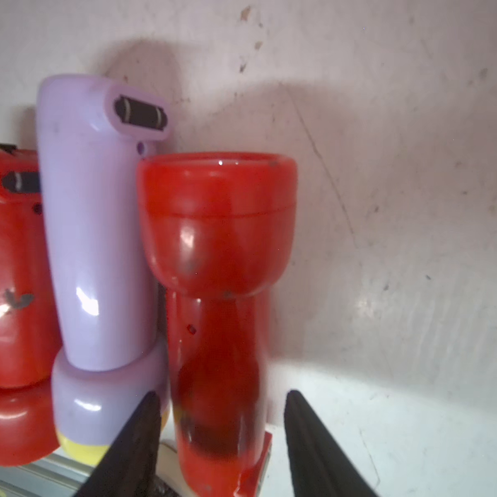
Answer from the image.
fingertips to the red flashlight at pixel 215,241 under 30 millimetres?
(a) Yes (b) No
b
